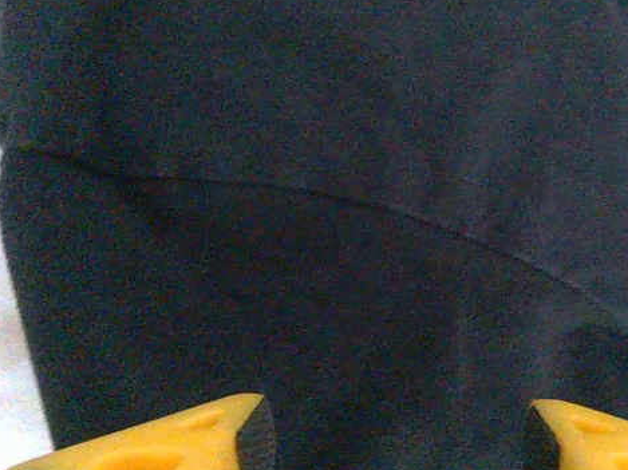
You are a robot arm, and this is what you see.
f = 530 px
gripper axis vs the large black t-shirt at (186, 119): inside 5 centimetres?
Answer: no
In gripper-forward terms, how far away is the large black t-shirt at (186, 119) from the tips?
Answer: 6.7 centimetres
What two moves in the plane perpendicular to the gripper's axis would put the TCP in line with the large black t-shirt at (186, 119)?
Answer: left by 5.6 centimetres and up by 3.8 centimetres
